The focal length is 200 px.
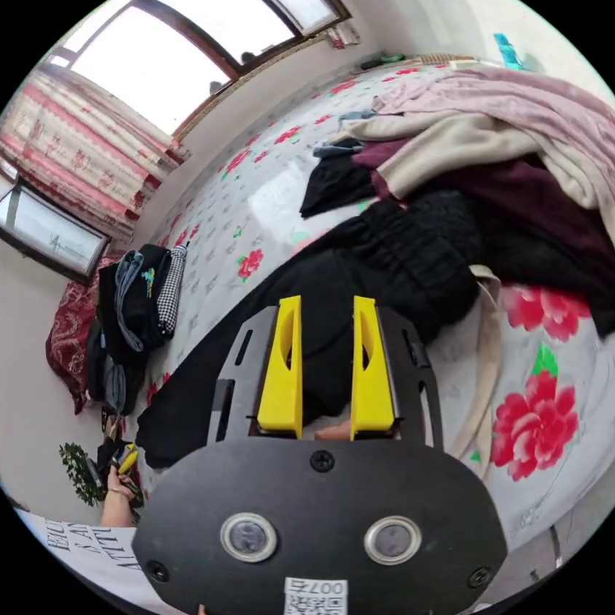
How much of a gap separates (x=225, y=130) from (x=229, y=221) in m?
1.174

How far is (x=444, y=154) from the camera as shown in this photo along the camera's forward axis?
0.232 meters

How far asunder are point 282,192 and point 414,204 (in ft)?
1.473

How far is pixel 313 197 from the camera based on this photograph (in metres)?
0.482

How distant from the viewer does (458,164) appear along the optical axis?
224 millimetres

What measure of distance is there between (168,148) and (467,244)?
1.872 m

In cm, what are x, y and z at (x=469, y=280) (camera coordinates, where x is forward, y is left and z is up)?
(19.1, -19.0, 3.1)

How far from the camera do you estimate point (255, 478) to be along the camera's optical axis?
4.2cm

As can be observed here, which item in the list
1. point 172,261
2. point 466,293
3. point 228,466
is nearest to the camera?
point 228,466

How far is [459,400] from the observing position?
204 millimetres

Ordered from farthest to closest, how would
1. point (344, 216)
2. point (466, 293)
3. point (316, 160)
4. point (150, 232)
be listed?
point (150, 232), point (316, 160), point (344, 216), point (466, 293)

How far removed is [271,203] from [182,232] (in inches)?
33.79

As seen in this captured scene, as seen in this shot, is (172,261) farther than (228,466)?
Yes

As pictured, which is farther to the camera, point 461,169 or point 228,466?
point 461,169

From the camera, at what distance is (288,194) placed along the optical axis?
57.5 centimetres

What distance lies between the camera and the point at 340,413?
26.6 centimetres

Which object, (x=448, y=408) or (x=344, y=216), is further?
(x=344, y=216)

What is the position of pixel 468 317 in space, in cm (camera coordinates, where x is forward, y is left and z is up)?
(22.9, -22.3, -1.5)

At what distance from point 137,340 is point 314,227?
739 mm

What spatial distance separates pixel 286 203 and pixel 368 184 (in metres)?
0.258

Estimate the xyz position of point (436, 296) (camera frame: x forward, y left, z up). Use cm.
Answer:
(19.9, -14.4, 1.2)

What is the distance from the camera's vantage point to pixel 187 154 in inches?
45.15

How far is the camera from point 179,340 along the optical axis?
652 mm
